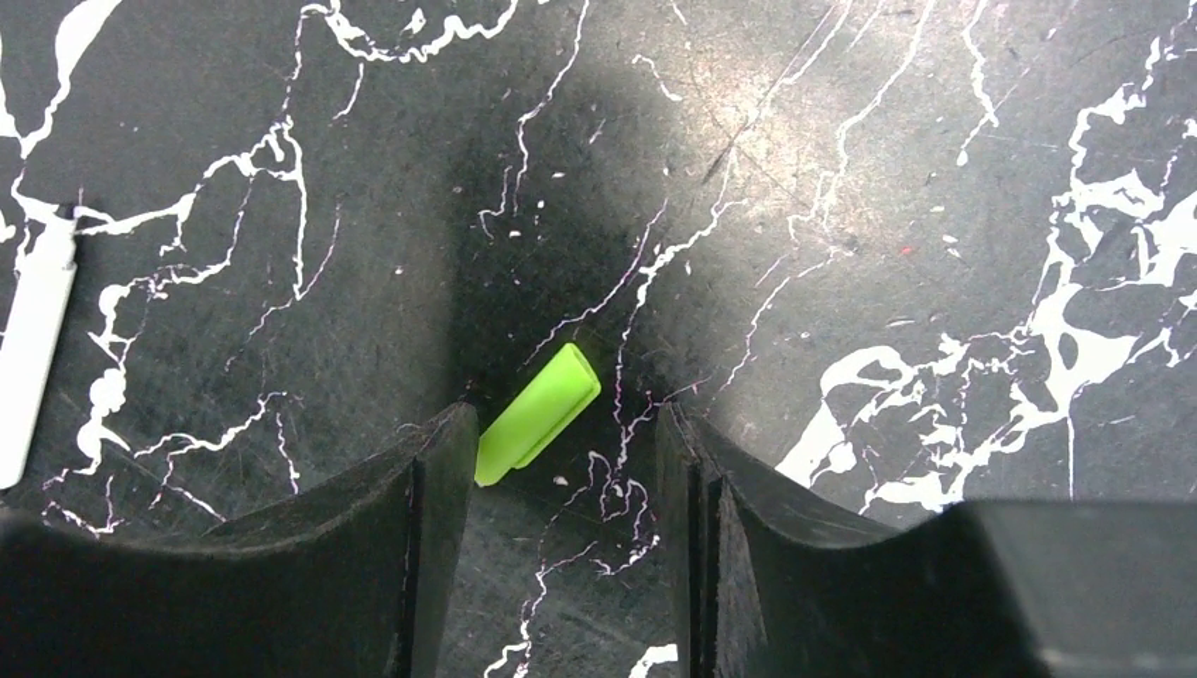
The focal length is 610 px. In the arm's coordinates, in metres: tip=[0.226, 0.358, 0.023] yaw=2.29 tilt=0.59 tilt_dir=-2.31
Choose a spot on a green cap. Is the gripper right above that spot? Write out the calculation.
Green cap: at (544, 406)
Where the gripper would land: (565, 415)
Error right in the picture: about -0.005 m
Error up in the picture: about 0.002 m
Picture right, in the arm's axes = (cos(yaw), sin(yaw)) = (cos(2.29), sin(2.29)) = (-0.659, 0.752)
Picture up, in the arm's axes = (-sin(yaw), cos(yaw)) = (-0.752, -0.659)
Move = error right * picture right + error up * picture up = -0.005 * (-0.659, 0.752) + 0.002 * (-0.752, -0.659) = (0.002, -0.005) m
Target = tip + move = (0.226, 0.358) + (0.002, -0.005) = (0.228, 0.353) m
Distance to move = sqrt(0.002^2 + (-0.005)^2) = 0.005 m
Lined up (within 0.02 m)? 0.005 < 0.02, so yes
